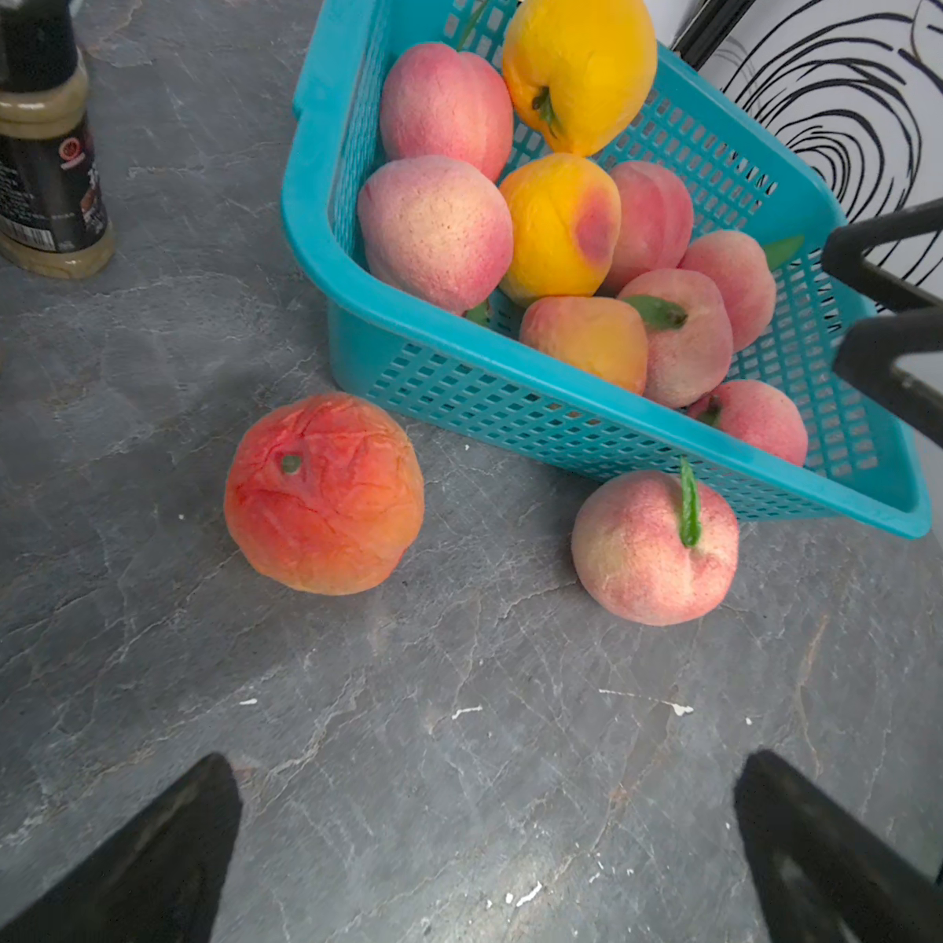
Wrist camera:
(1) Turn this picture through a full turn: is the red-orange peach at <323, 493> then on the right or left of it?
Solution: left
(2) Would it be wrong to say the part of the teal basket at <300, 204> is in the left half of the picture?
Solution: no
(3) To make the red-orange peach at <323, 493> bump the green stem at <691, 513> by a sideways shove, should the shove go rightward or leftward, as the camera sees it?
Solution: rightward
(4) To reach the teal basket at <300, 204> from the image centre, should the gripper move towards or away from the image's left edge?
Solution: towards
